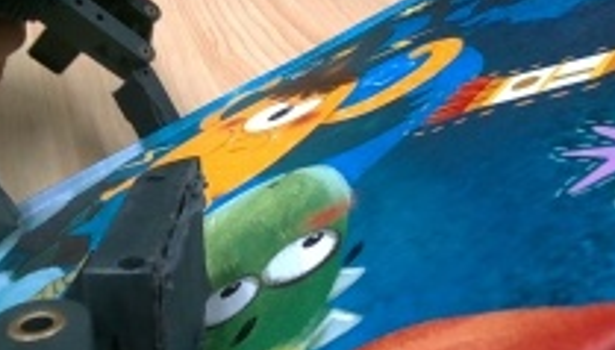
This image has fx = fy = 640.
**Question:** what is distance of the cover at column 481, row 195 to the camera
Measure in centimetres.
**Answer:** 9.0cm.

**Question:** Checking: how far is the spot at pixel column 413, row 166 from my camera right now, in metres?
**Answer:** 0.112m.

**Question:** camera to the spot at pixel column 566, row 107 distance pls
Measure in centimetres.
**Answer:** 10.2cm.

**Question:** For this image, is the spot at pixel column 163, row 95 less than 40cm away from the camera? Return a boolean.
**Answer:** True

